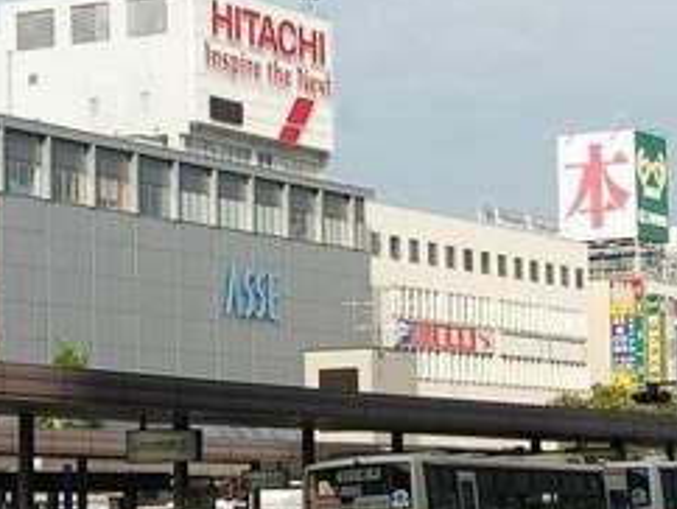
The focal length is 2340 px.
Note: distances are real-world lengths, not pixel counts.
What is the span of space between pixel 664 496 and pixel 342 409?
25.5ft

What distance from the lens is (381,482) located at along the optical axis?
142 feet

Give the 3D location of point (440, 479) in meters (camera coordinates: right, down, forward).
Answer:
(1.89, 4.18, 43.52)

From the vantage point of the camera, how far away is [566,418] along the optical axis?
2308 inches

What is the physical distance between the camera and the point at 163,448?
4288cm

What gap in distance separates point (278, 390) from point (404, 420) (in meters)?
6.19

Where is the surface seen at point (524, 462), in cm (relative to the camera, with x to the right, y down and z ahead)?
(369, 414, 4660)

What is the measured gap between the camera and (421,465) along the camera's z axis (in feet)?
141

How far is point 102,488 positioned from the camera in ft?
254

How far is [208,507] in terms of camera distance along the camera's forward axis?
146 ft

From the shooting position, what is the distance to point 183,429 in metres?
44.5

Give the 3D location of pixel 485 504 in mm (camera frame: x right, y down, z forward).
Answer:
(2827, 4825, 45169)

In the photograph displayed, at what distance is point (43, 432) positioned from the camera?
204 feet

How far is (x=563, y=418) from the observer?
2303 inches
